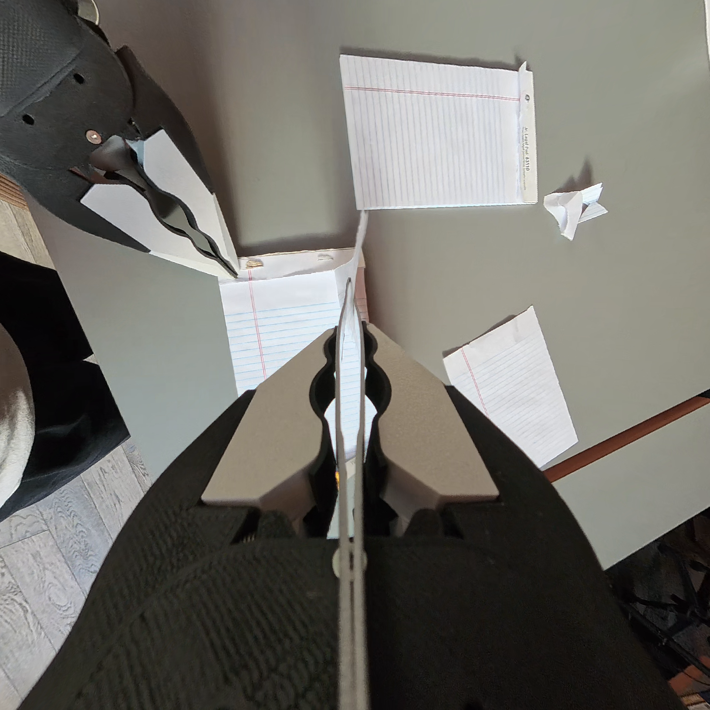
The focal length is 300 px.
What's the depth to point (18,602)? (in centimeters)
110.4 centimeters
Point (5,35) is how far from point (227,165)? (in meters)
0.140 meters
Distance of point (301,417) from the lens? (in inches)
3.3 inches
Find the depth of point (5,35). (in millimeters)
116 millimeters
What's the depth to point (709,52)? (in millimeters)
365 millimeters
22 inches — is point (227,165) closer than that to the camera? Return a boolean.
true
